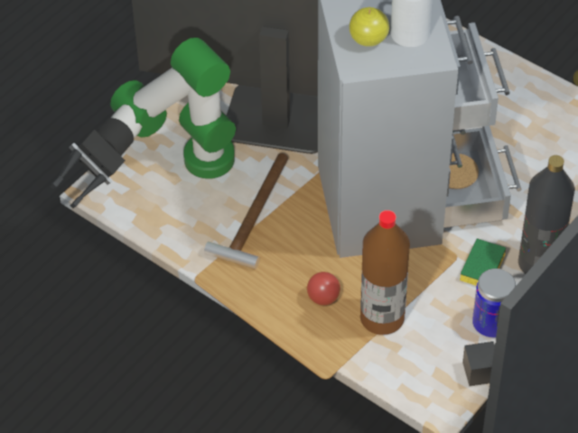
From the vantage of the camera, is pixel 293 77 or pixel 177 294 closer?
pixel 293 77

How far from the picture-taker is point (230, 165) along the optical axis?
145.98 inches

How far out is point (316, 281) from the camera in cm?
345.3

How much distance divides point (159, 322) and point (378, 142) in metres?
1.336

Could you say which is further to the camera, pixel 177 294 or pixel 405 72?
pixel 177 294

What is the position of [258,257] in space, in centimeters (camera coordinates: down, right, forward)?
(8.2, -6.0, 354.6)

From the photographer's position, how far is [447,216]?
140.47 inches

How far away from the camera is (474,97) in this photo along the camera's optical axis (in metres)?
3.412

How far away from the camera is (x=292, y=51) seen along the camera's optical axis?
363.5 centimetres

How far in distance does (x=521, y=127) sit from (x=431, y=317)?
1.777 ft

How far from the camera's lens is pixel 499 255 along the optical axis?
3538 millimetres

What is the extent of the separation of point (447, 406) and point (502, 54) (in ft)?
3.075

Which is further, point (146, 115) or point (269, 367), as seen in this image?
point (269, 367)

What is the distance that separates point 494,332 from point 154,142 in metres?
0.856

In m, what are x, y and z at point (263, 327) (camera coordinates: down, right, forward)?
(0.216, -0.050, 3.464)

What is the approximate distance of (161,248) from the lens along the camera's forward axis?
141.45 inches

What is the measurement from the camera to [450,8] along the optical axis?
5186 mm
